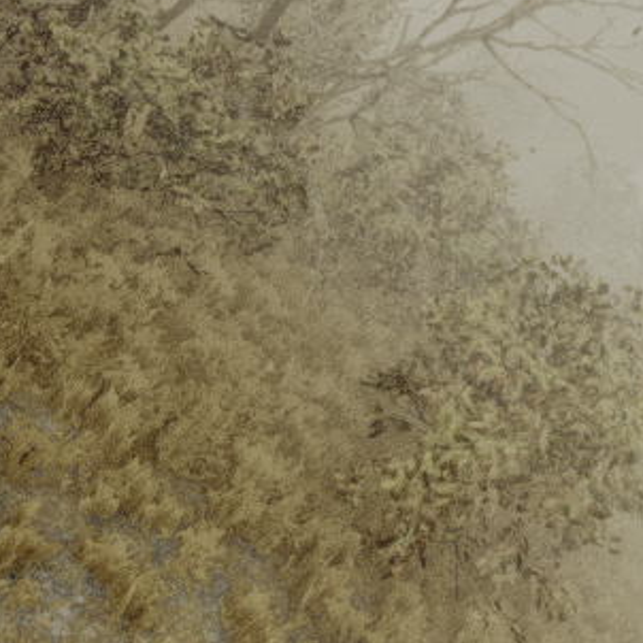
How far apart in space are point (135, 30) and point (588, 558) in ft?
27.4

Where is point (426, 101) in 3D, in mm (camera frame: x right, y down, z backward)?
(1998, -4161, -12198)

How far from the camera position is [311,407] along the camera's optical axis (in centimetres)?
753

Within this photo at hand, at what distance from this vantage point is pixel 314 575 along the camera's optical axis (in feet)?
19.0

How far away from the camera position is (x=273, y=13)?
288 inches

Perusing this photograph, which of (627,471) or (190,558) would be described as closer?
(190,558)

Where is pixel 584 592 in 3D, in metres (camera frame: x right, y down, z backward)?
(3.40, 3.40, -8.85)

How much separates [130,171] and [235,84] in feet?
5.19

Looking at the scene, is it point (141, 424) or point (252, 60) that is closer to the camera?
point (141, 424)

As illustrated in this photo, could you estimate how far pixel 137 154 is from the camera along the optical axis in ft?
25.6

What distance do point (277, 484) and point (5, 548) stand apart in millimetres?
2346

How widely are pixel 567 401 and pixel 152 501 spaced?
139 inches

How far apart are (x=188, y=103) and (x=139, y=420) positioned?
3.36 metres

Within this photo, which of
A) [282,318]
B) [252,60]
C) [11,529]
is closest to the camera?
[11,529]

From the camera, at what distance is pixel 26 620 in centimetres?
454

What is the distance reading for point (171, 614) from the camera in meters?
5.00

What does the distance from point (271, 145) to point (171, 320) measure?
80.4 inches

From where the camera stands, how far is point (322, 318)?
847 centimetres

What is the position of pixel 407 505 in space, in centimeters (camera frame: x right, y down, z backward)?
(76, 147, -585)

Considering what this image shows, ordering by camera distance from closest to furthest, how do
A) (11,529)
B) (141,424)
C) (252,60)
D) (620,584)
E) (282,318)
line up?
(11,529) → (141,424) → (252,60) → (282,318) → (620,584)

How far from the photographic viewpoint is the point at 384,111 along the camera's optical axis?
9.21 m

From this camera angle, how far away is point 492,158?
9.55 metres
